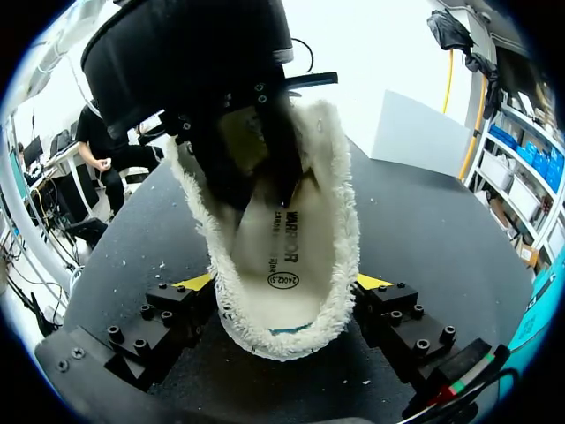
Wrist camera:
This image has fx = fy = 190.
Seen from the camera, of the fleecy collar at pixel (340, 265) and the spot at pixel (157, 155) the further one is the spot at pixel (157, 155).
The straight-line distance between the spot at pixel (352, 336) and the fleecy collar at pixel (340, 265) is 0.056 m.
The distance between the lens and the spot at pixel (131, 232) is 0.143 m.
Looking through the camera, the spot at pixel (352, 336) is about 0.092 m away.
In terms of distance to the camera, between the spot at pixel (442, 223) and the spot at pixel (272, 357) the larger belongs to the spot at pixel (442, 223).
